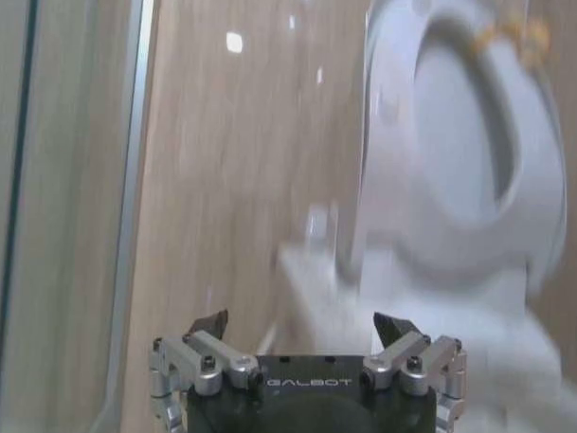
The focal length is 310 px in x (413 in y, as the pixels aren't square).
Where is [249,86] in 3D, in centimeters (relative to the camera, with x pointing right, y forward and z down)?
(-9.9, 79.3, -24.9)

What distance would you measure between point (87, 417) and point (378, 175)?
2.386ft

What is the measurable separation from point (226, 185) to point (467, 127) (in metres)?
0.54

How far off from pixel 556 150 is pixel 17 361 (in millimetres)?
910

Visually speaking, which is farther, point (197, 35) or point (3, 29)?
point (197, 35)

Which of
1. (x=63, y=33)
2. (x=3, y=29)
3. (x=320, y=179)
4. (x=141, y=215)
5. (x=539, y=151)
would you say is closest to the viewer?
(x=3, y=29)

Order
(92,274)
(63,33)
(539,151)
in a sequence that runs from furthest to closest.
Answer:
(92,274) > (539,151) > (63,33)

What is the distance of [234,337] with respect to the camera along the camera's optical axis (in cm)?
77.3

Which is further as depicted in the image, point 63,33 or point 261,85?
point 261,85

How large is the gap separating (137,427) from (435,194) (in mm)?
743

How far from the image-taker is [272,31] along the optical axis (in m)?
0.81

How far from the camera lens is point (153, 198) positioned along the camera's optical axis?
2.438ft

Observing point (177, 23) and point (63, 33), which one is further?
point (177, 23)

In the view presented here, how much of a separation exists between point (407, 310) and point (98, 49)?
0.66 metres

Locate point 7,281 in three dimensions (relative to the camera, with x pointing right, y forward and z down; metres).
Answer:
(-0.348, 0.380, 0.061)

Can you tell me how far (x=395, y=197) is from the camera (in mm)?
484

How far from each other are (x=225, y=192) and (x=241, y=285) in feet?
0.59

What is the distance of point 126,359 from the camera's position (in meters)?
0.72

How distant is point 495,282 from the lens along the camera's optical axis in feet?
1.75

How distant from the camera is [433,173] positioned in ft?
1.86

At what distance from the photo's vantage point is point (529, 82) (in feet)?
1.85

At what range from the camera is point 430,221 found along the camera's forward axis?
49.6cm

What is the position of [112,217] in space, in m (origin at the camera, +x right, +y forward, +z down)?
(-0.393, 0.685, 0.002)
